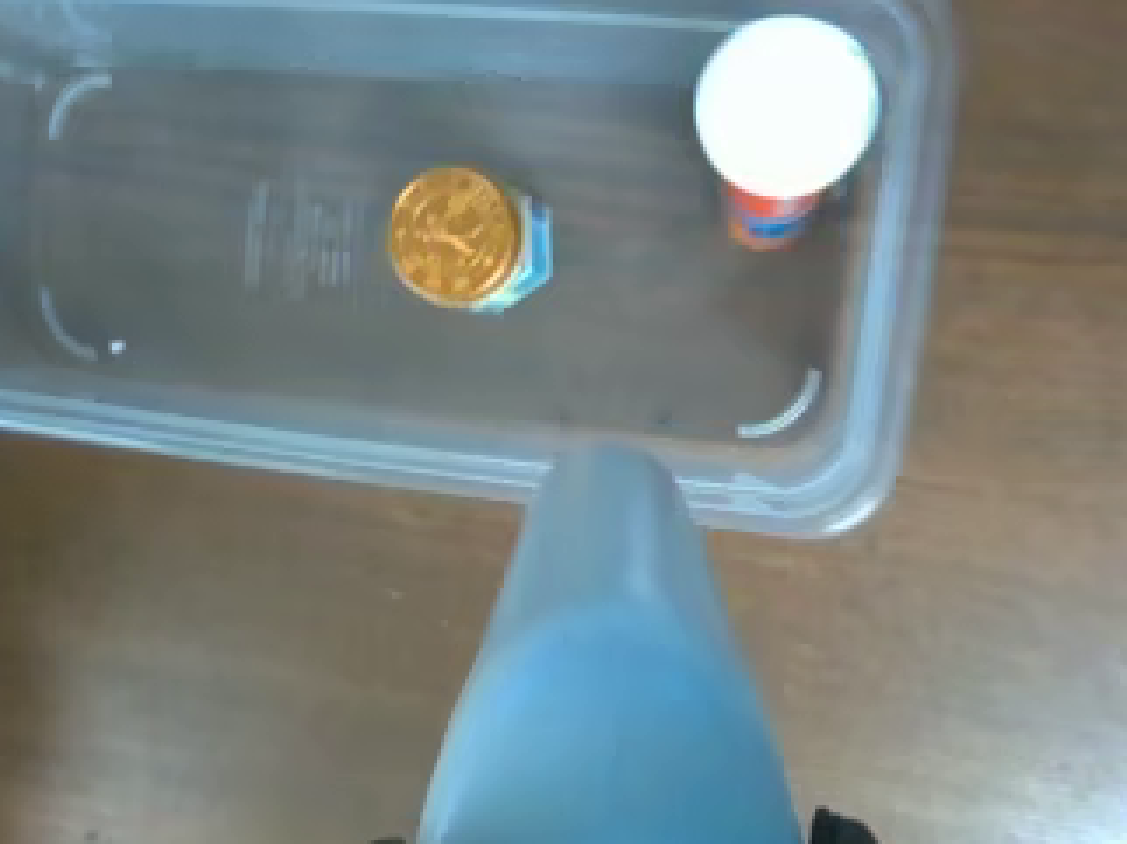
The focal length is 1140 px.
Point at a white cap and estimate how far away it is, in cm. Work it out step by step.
Position in the image: (789, 82)
Edges: (787, 15), (787, 194)
Size in the image = 194 - 15 = 179 px
Actual size ≈ 3.6 cm
Depth = focal length · actual size / size in the image = 1140 · 3.6 / 179 = 22.9 cm
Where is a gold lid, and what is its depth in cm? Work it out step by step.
Position in the image: (456, 222)
Edges: (456, 169), (456, 306)
Size in the image = 306 - 169 = 137 px
Actual size ≈ 4.0 cm
Depth = focal length · actual size / size in the image = 1140 · 4.0 / 137 = 33.3 cm
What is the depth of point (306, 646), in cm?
42.3
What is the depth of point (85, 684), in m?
0.445
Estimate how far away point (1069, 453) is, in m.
0.359
